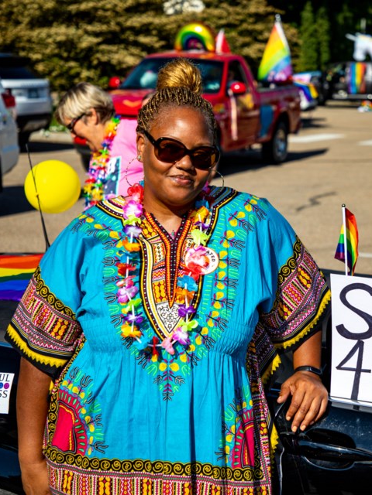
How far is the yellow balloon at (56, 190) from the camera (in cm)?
388.1
